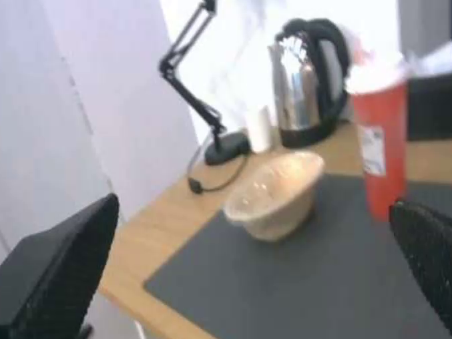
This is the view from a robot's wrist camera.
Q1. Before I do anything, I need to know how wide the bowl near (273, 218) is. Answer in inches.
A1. 5.3

